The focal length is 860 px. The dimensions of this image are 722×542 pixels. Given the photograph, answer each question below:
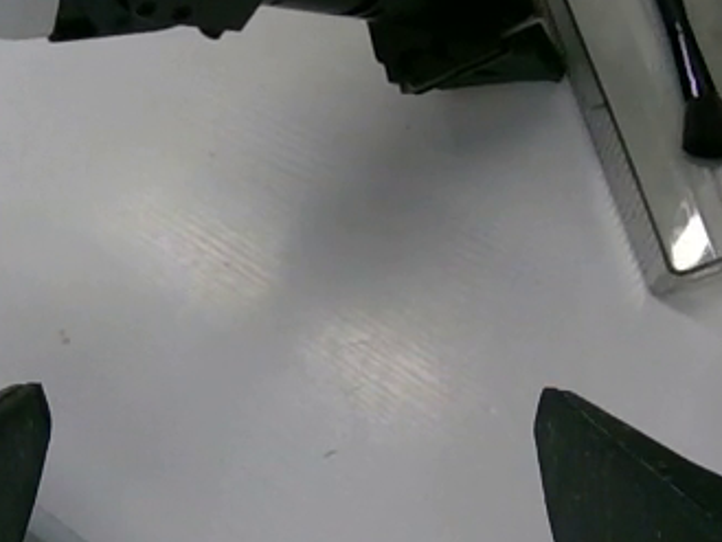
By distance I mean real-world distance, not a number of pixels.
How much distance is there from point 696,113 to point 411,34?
0.499 ft

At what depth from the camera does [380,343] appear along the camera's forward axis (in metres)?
0.445

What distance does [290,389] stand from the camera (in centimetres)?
44.6

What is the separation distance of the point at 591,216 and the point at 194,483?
0.246 metres

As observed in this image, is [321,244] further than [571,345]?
Yes

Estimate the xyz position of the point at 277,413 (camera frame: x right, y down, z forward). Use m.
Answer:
(-0.044, 0.074, 0.444)

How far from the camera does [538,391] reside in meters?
0.428

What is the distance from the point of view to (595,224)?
444mm

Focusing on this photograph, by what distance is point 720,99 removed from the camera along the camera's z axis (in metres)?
0.438

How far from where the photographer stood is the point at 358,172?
1.544 ft

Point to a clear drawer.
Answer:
(630, 207)

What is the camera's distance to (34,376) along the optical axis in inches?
18.50

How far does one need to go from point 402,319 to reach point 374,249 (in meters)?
0.041

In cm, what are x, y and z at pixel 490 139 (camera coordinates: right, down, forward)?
(6.8, -7.0, 46.4)

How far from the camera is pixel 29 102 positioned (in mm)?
514

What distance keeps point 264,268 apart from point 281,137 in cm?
7.6

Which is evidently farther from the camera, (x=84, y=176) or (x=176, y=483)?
(x=84, y=176)

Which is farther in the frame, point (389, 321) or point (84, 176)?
point (84, 176)
